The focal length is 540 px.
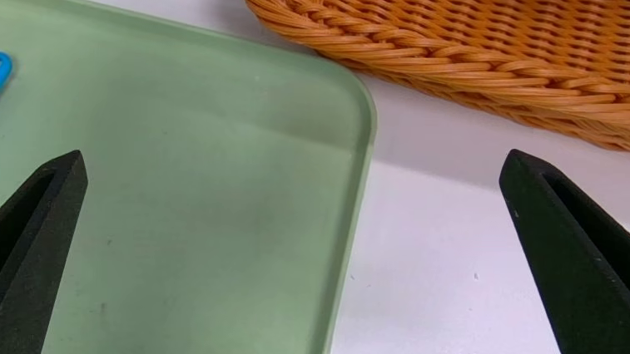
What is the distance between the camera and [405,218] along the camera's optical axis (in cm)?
28.6

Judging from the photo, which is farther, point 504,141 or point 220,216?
point 504,141

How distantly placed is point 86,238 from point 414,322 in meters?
0.168

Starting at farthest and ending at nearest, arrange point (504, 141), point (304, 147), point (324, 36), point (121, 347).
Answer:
point (504, 141), point (304, 147), point (121, 347), point (324, 36)

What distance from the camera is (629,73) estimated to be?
31.2 cm

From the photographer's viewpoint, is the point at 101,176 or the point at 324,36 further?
the point at 101,176

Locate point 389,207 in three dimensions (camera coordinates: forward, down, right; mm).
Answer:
(287, 16, 37)

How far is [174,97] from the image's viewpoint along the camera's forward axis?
0.284 metres

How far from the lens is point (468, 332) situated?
274 millimetres

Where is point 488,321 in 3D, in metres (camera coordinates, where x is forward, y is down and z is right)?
(0.277, 0.072, 0.085)

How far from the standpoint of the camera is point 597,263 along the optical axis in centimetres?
8.7

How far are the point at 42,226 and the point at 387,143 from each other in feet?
0.739

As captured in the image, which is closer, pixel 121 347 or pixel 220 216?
pixel 121 347

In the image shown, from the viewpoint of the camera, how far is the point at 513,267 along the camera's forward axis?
11.31 inches

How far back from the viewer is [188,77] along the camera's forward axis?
0.945ft

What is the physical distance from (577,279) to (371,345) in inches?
7.33

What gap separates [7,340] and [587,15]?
33.2 centimetres

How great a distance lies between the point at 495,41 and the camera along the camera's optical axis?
30.9cm

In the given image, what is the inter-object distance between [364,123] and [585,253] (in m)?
0.207

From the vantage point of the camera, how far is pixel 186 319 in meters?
0.253

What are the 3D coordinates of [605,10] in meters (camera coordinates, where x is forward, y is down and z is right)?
(0.322, -0.092, 0.158)

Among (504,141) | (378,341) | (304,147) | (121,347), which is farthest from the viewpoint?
(504,141)

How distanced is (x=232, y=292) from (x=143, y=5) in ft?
0.553
